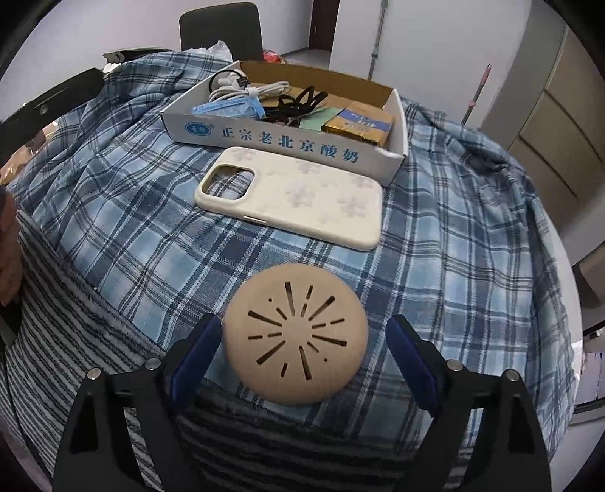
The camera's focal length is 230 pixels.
**Say how far the blue plaid cloth located at (114, 212) is from the shallow cardboard box located at (280, 138).
A) 7.8 centimeters
B) 3.6 centimeters
C) 16.9 centimeters**
C

**Say how far point (373, 384) is from the cream phone case located at (291, 196).
A) 14.1 centimeters
B) 22.7 centimeters
C) 8.8 centimeters**
A

**Say how far point (274, 245) is from point (231, 279).
A) 3.8 centimeters
B) 7.7 centimeters**
A

**Say how far point (167, 339) is from point (474, 286).
A) 23.6 centimeters
B) 55.2 centimeters
C) 36.1 centimeters
D) 84.4 centimeters**
A

**Say how far point (490, 221) is from point (318, 201).
A) 20.2 centimeters
B) 11.6 centimeters**
A

